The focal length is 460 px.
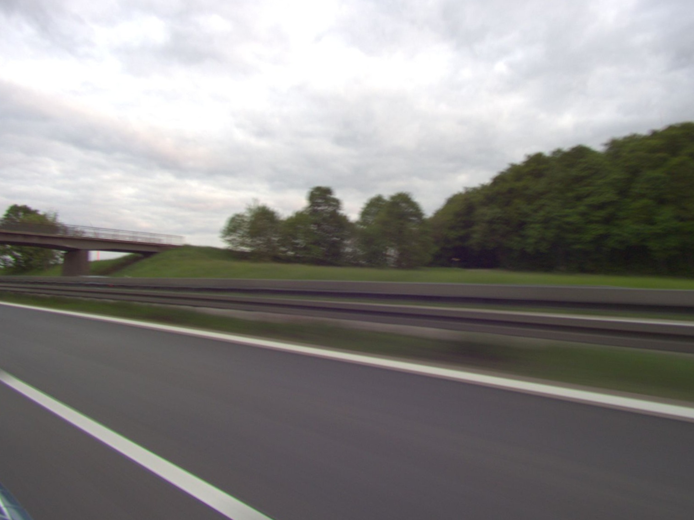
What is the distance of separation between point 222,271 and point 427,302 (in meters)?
37.5

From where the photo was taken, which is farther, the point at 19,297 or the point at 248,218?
the point at 248,218

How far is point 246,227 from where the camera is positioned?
223 ft

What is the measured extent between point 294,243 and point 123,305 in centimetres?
5424

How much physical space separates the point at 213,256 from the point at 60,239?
18.2 metres

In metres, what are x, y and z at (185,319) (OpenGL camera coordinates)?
(-5.07, -1.83, -14.37)

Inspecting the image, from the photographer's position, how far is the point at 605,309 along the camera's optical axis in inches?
297

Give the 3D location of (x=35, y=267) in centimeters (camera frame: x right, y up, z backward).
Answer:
(-4737, -109, -6994)

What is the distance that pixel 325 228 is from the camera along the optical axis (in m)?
75.6

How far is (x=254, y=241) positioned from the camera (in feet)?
214

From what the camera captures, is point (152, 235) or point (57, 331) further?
point (152, 235)

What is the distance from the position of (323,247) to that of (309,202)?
790 centimetres

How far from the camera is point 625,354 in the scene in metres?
6.63

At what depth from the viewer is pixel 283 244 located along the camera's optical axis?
68072mm

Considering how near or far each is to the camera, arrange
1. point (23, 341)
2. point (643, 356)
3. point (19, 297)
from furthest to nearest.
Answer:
point (19, 297) → point (23, 341) → point (643, 356)

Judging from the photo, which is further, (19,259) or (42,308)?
(19,259)

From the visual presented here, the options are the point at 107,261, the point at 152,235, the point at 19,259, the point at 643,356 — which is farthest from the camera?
the point at 19,259

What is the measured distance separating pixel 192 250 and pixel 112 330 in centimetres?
5375

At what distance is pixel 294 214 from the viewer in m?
73.7

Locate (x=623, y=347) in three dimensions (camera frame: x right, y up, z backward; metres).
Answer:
(3.43, -1.05, -5.60)

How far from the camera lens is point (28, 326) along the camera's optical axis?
12.3m

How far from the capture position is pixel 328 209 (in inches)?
2976

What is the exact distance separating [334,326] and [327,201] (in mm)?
65600
